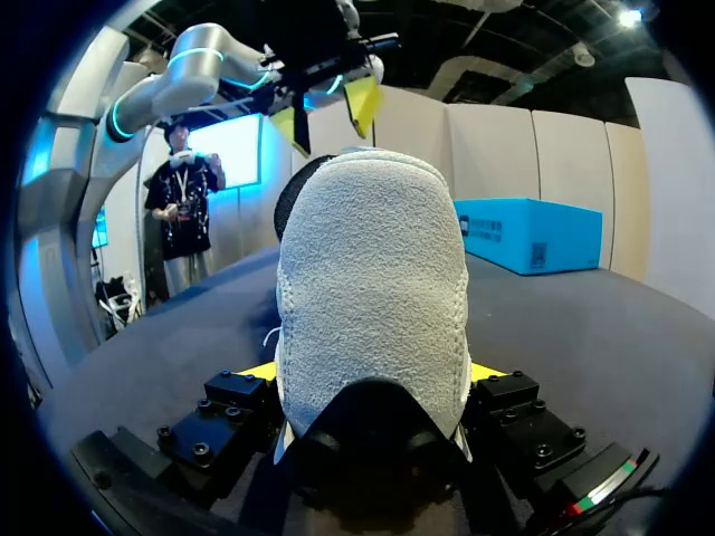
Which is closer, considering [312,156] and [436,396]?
[436,396]

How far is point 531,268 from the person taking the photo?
364 millimetres

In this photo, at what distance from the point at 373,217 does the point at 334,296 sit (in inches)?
1.12

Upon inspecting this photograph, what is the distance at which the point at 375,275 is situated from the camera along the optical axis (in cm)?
7.3

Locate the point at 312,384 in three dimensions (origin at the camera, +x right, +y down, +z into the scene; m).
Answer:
(-0.020, 0.035, 0.068)

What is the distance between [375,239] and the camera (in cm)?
7.4

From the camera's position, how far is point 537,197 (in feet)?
5.168

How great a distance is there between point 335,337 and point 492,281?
1.134 feet

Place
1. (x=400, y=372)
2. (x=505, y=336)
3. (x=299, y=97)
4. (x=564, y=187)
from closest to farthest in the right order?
1. (x=400, y=372)
2. (x=299, y=97)
3. (x=505, y=336)
4. (x=564, y=187)

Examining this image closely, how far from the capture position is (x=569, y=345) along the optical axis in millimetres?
155

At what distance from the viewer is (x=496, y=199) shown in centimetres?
42.8

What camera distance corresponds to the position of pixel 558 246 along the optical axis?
0.358 m

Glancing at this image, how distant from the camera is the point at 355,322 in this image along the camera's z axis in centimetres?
7.0

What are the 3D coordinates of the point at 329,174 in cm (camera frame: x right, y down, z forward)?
(-1.6, -3.7, 8.0)

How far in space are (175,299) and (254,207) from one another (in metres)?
1.711

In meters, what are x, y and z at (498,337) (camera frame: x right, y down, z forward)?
(0.117, 0.059, 0.191)

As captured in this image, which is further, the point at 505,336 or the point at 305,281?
the point at 505,336

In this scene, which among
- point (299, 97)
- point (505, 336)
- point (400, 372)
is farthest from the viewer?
point (505, 336)

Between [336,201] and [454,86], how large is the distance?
17.986 feet

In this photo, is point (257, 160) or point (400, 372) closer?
point (400, 372)

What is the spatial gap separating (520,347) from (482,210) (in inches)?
16.05

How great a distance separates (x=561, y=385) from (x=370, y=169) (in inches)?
7.15

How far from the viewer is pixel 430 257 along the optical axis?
3.02 inches
